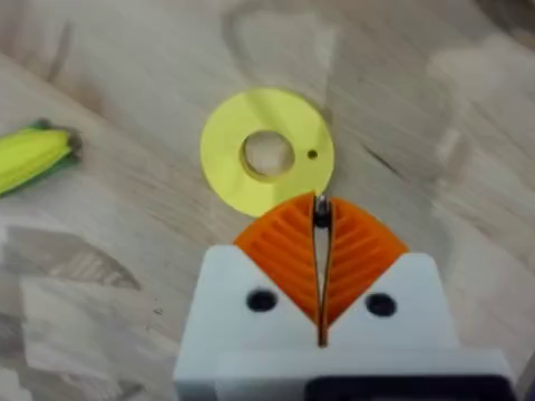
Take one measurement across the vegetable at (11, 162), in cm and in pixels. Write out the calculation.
Actual span ≈ 3.5 cm
Opposite edges: (0, 137), (22, 186)
Span in the image = √((22 − 0)² + (186 − 137)²) = 54 px
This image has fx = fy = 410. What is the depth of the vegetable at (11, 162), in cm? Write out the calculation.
Depth = focal length × actual span ÷ span in the image = 410 × 3.5 ÷ 54 = 26.6 cm
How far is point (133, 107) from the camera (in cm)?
28.6
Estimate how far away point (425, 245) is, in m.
0.32
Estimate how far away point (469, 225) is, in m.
0.31
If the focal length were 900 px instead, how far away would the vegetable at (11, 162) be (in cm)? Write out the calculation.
Depth = focal length × actual span ÷ span in the image = 900 × 3.5 ÷ 54 = 58.3 cm
